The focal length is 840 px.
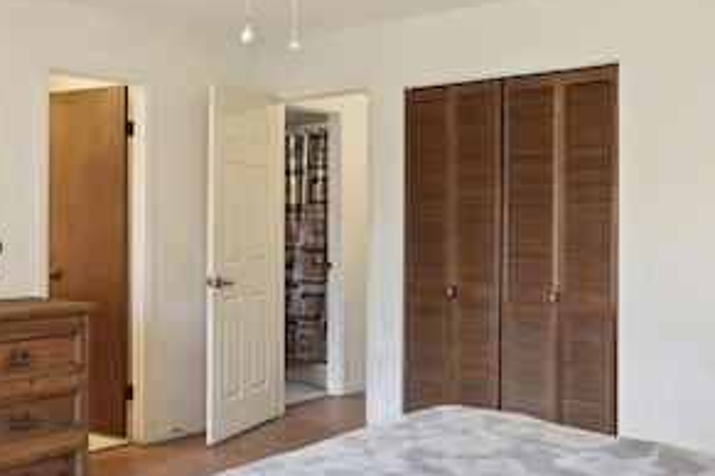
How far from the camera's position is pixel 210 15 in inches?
171

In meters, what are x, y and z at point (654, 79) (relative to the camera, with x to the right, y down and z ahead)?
(1.30, -0.70, 3.76)

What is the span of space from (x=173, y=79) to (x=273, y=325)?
5.16ft

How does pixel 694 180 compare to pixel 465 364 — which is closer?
pixel 694 180

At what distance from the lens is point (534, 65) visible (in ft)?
13.4

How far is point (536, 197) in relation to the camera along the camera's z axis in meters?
4.10

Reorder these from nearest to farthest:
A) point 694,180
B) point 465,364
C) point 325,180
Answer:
point 694,180 → point 465,364 → point 325,180

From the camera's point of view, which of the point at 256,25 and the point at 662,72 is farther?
the point at 256,25

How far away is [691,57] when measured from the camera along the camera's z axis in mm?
3666

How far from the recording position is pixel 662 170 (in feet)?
12.3

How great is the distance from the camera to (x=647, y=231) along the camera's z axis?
12.4ft

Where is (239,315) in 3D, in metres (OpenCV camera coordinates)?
(-0.68, 0.44, 4.74)

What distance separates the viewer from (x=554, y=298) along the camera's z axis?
13.3 feet

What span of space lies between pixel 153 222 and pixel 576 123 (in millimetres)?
2230

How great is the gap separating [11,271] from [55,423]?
2.82 ft

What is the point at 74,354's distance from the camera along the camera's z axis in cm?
345

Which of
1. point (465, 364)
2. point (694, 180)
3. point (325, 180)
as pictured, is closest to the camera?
point (694, 180)

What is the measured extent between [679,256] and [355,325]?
111 inches

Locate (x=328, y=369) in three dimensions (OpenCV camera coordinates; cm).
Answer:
(-22, 95, 607)

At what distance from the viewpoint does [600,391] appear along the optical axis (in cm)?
392

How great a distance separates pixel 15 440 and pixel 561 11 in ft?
10.1

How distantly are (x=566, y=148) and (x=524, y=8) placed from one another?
723 millimetres

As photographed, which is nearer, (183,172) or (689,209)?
(689,209)
